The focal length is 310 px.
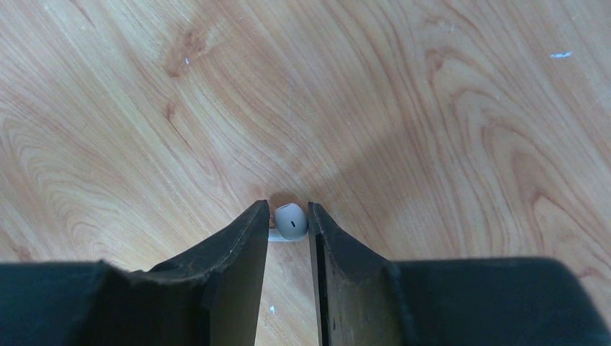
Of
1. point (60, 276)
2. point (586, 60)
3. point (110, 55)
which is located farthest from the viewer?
point (110, 55)

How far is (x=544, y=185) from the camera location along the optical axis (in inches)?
5.15

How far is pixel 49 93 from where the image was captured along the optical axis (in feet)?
0.551

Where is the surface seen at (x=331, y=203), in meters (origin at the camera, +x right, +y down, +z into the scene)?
(0.014, 0.016, 0.150)

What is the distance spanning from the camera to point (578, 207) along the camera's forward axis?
0.426ft

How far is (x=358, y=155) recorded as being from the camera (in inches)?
5.63

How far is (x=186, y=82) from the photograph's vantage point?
0.498 feet

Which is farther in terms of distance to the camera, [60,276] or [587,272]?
[587,272]

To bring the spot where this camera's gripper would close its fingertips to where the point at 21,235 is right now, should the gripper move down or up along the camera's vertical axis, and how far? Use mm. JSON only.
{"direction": "down", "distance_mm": 22}

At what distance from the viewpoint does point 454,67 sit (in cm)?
12.9

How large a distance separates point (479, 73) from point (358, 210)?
7.8 centimetres

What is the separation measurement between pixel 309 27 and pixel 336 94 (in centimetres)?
3.2

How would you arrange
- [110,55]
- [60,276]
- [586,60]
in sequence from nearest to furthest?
[60,276] < [586,60] < [110,55]

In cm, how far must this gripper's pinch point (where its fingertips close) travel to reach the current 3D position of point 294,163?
2.2

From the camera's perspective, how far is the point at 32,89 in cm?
16.9

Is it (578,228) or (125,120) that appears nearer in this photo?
(578,228)

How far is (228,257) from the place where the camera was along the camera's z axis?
0.081 meters

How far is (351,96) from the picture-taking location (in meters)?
0.139

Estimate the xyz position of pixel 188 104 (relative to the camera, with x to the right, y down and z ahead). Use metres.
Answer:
(-0.057, -0.033, 0.154)

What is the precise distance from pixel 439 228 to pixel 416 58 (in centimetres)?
7.6

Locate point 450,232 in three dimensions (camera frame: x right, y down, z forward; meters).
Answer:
(0.068, 0.028, 0.142)

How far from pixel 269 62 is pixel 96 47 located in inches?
3.64

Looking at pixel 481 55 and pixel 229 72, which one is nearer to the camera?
pixel 481 55

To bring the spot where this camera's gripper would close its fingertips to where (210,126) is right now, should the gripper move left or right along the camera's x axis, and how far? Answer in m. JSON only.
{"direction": "left", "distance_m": 0.040}

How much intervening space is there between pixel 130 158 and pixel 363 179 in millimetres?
123

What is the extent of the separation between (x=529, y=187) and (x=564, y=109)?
3.4cm

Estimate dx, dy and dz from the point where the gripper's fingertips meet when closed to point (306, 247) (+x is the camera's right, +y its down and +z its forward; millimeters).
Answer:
(8, 21, 7)
